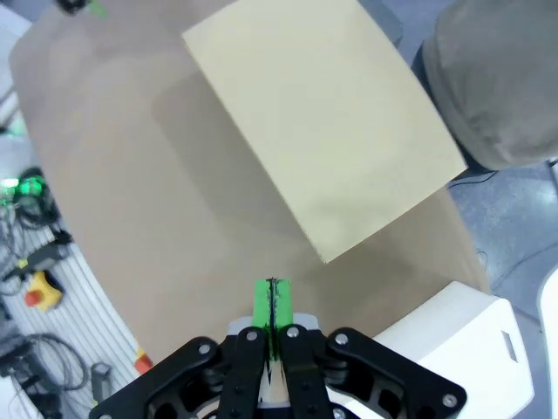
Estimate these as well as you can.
point [123, 13] depth (from camera) (cm)	46
point [368, 96] depth (from camera) (cm)	34
point [116, 348] depth (from camera) (cm)	66
point [79, 44] depth (from camera) (cm)	47
